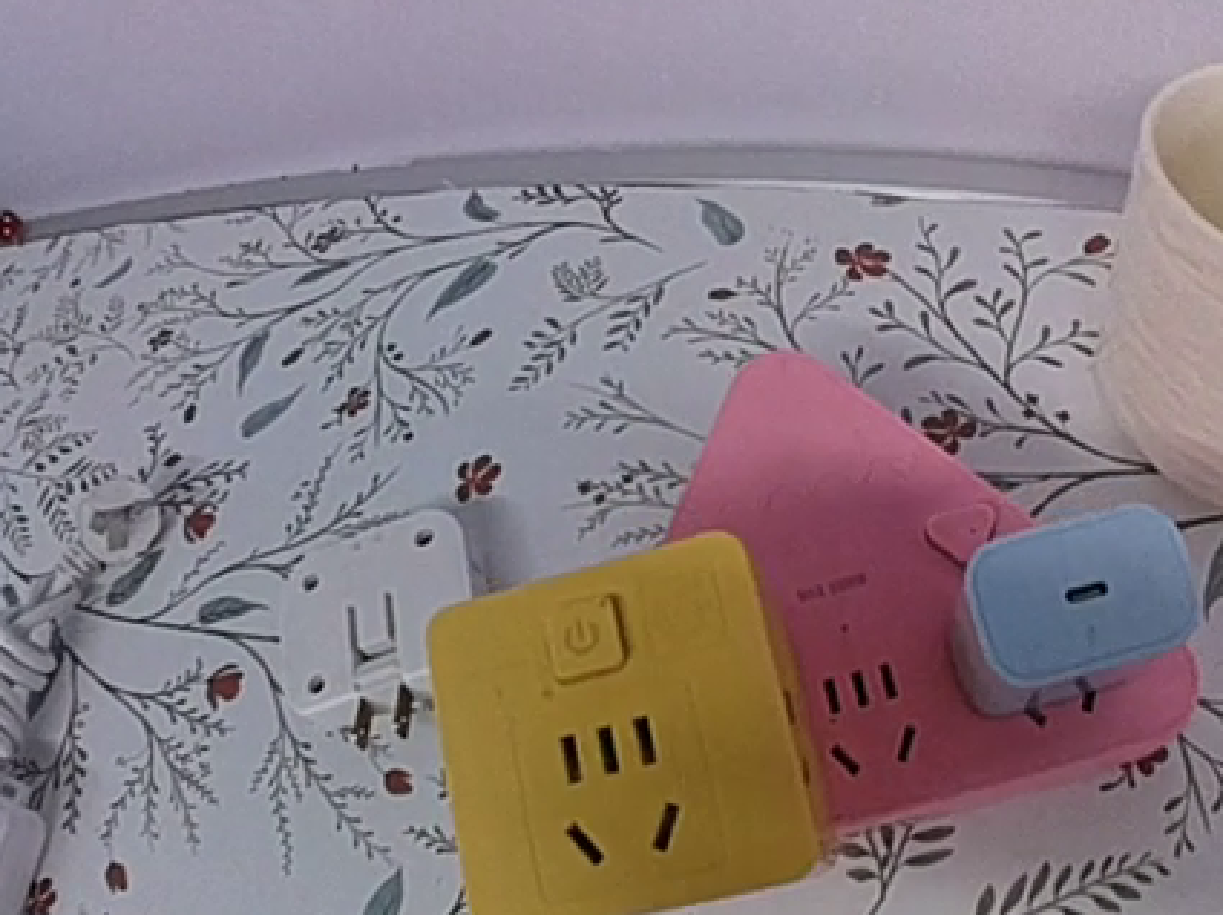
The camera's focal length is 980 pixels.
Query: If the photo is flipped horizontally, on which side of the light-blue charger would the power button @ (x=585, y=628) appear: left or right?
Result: Right.
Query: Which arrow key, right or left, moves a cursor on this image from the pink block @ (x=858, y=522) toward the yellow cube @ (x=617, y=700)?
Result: Left.
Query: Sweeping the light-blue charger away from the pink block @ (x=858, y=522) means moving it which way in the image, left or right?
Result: Right.
